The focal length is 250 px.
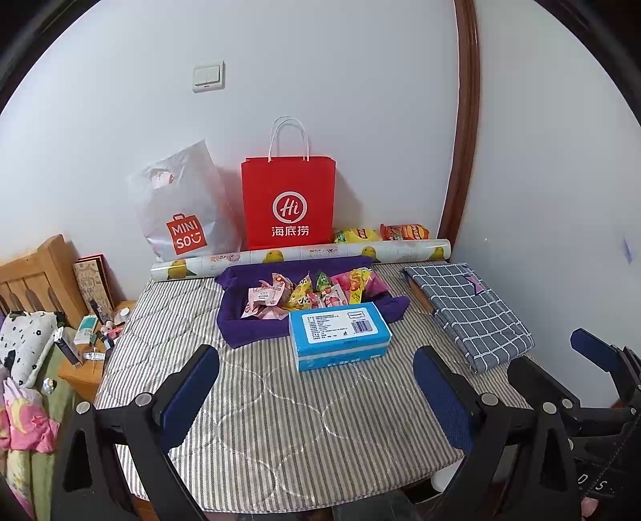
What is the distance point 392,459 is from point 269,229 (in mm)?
565

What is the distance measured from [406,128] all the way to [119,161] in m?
0.878

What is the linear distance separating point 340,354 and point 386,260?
37.4 cm

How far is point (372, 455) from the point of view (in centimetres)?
26.2

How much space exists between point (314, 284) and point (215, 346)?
275 millimetres

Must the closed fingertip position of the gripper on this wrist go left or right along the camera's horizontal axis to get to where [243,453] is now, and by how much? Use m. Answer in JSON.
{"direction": "left", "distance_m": 0.096}

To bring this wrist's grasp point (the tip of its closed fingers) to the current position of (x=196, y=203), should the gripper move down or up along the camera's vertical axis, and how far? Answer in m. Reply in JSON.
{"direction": "up", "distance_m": 0.208}

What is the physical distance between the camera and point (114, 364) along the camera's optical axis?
33.5cm

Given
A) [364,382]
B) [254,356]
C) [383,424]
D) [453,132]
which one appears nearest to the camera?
[383,424]

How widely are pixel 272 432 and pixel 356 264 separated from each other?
443mm

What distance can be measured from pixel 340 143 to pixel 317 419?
66.8 centimetres

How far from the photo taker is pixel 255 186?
1.789ft

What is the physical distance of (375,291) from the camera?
48.9cm

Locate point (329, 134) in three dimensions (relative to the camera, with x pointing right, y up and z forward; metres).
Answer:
(0.040, 0.403, 0.605)

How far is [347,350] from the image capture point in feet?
1.236

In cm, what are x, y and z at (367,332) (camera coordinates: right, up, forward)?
(8.3, -8.6, 38.2)

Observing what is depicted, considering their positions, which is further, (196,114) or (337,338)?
(196,114)

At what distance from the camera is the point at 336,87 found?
524 mm

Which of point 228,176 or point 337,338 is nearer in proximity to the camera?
point 337,338

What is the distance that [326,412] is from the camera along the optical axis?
1.051 feet

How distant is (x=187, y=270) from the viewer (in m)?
0.555

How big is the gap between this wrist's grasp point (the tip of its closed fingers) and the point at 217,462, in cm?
26.6

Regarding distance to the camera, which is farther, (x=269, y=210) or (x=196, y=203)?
(x=269, y=210)

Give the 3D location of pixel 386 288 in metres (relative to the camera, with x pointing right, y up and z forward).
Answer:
(0.138, -0.020, 0.472)

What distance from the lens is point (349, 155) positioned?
0.651 meters

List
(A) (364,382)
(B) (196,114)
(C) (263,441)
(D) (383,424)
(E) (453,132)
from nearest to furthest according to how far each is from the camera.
(C) (263,441), (D) (383,424), (A) (364,382), (B) (196,114), (E) (453,132)

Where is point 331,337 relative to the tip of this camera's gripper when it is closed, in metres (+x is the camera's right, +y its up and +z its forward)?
(0.024, -0.055, 0.242)
